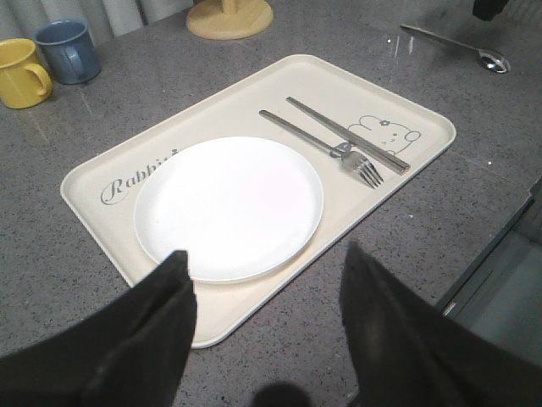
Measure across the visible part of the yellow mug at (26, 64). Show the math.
Real size ≈ 9.0 cm
Opposite edges: (26, 39), (26, 107)
Size in the image = 107 − 39 = 68 px
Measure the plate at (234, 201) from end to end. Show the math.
Real size ≈ 18.0 cm
Opposite edges: (135, 209), (323, 209)
Size in the image = 323 − 135 = 188 px
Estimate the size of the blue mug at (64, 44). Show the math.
Real size ≈ 9.4 cm
Opposite edges: (57, 20), (76, 83)
Size in the image = √((76 − 57)² + (83 − 20)²) = 66 px
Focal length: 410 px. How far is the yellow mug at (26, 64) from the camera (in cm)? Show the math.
Depth = focal length × real size / size in the image = 410 × 9.0 / 68 = 54.3 cm
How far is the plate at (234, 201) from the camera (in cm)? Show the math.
Depth = focal length × real size / size in the image = 410 × 18.0 / 188 = 39.3 cm
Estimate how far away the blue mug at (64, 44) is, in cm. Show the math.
Depth = focal length × real size / size in the image = 410 × 9.4 / 66 = 58.4 cm
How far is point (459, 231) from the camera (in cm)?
38.3
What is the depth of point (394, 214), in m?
0.40
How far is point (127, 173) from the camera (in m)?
0.46
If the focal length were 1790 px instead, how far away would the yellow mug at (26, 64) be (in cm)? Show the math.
Depth = focal length × real size / size in the image = 1790 × 9.0 / 68 = 236.9 cm
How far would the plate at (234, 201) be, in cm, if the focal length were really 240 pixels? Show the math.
Depth = focal length × real size / size in the image = 240 × 18.0 / 188 = 23.0 cm
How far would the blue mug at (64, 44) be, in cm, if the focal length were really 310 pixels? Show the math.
Depth = focal length × real size / size in the image = 310 × 9.4 / 66 = 44.2 cm
